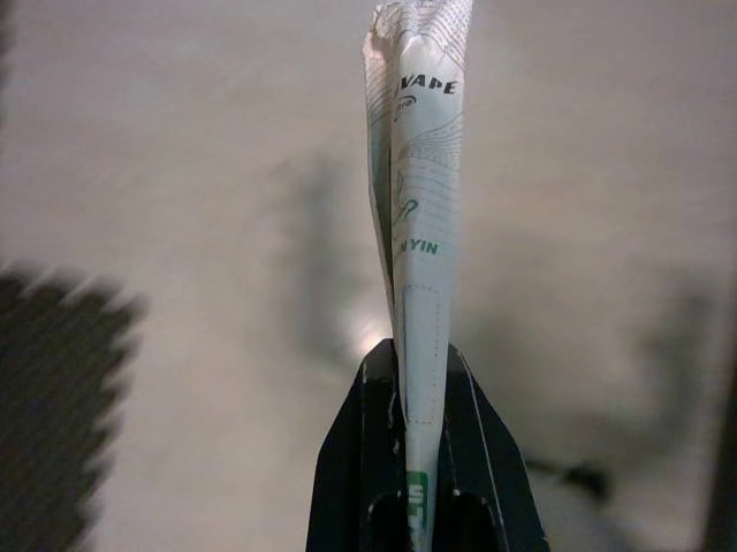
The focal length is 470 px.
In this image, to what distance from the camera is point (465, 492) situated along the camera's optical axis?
0.203 feet

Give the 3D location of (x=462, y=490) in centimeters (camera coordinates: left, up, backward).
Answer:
(-1.2, -2.9, -6.2)

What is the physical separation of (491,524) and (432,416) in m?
0.016

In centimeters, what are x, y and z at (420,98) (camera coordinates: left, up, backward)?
(-0.9, 3.3, -8.8)

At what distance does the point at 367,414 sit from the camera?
0.237 ft

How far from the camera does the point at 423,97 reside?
89mm

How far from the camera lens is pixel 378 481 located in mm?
64

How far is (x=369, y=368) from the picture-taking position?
0.081 metres

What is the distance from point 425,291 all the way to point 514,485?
0.099ft

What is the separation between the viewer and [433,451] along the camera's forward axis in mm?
68

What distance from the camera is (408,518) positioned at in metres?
0.066

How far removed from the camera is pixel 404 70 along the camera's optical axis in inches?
3.62

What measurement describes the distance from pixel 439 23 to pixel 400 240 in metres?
0.054

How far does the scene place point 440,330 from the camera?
0.238ft

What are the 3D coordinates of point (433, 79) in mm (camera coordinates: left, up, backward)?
(-12, 38, -91)
